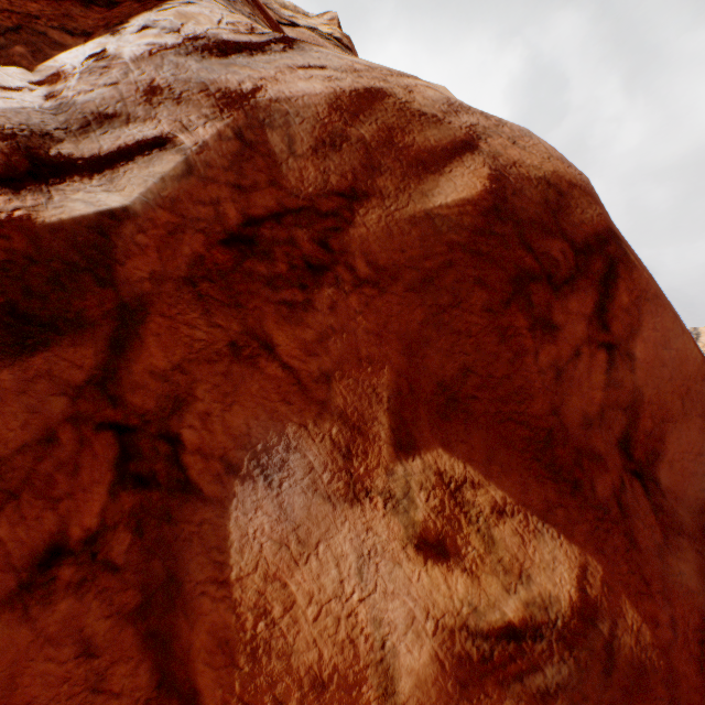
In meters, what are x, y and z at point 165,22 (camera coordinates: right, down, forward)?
(-2.41, -4.26, 4.55)

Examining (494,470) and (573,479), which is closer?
(494,470)

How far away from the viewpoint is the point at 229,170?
3.62m

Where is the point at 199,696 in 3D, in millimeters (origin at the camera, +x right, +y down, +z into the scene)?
(-957, 2159, 2211)

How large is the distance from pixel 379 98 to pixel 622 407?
4750 millimetres

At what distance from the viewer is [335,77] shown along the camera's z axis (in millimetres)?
4449

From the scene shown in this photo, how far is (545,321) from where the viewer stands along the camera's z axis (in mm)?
3945

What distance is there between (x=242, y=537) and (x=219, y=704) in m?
0.93

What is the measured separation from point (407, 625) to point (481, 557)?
0.83 metres

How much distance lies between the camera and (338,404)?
3.21 m

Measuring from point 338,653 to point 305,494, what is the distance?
1049 millimetres

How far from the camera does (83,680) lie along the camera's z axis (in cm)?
200

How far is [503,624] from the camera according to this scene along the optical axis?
278 cm

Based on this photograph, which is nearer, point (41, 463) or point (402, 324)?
point (41, 463)

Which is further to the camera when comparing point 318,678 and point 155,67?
point 155,67

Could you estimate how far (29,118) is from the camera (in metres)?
3.50

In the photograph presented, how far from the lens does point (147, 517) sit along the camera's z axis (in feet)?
8.01

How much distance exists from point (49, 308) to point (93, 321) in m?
0.28

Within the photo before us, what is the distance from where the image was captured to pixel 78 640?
2.05 metres

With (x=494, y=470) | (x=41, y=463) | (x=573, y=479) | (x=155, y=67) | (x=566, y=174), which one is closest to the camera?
(x=41, y=463)

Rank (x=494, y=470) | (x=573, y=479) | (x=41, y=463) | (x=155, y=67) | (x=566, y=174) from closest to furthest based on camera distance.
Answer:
(x=41, y=463) < (x=494, y=470) < (x=573, y=479) < (x=155, y=67) < (x=566, y=174)

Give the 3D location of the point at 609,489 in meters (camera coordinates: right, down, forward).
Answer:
(2.70, 1.44, 3.71)

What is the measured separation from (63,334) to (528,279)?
14.4 ft
